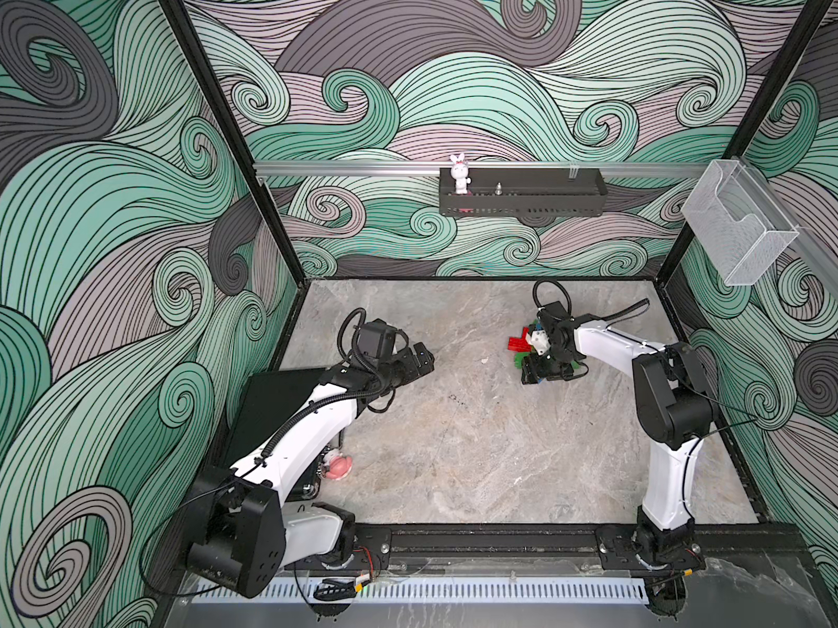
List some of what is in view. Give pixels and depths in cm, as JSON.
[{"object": "white rabbit figurine", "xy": [459, 171], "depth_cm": 90.7}, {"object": "pink white small toy", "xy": [335, 466], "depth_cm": 82.7}, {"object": "black base rail", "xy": [685, 541], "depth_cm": 65.2}]
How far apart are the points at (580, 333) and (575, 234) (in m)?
0.539
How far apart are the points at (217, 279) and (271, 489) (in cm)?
63.1
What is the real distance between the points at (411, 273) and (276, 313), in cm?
42.6
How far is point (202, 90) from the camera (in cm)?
81.6
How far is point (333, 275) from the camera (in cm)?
127.1
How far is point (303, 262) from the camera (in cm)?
122.7
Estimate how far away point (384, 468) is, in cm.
85.7
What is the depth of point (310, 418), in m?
0.518
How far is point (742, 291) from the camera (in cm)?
93.0
